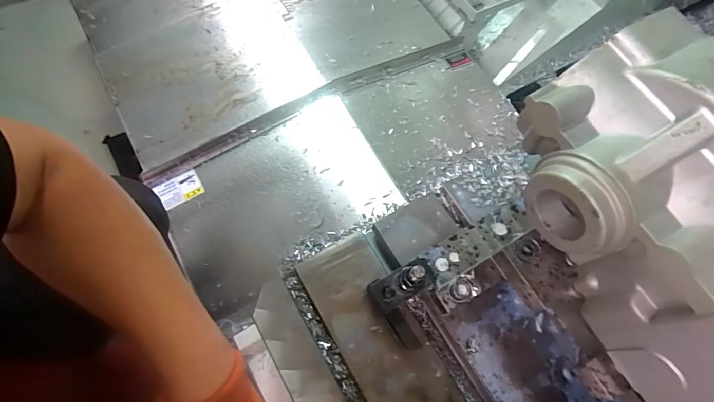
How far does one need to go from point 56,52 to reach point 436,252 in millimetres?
1457

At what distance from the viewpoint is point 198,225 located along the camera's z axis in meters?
0.721

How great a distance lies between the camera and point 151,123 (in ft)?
2.607

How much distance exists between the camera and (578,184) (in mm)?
276

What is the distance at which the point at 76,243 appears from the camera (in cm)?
31.8

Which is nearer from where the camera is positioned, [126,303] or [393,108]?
[126,303]

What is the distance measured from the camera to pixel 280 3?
0.914 m

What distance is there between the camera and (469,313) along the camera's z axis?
1.634 feet

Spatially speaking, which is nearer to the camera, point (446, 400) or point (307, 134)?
point (446, 400)

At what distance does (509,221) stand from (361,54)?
1.719 ft

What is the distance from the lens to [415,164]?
2.509 feet

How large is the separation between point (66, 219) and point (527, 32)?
4.695ft

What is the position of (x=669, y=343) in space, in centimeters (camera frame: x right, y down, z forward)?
(23.2, 10.6, 29.6)

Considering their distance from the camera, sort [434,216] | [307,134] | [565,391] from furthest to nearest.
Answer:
1. [307,134]
2. [434,216]
3. [565,391]

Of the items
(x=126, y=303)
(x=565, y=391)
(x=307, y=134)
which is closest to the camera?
(x=126, y=303)

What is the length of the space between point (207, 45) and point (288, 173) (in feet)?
1.211

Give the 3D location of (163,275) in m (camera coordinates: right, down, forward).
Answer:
(-0.168, 0.064, 0.346)

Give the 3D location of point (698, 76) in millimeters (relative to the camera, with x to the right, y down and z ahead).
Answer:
(232, -85, 271)

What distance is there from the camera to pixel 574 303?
38.8 cm

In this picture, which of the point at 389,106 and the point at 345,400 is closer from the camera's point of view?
the point at 345,400

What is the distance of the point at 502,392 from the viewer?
1.529ft

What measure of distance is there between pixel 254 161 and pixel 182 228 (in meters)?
0.178

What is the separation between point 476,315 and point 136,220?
39.4 cm
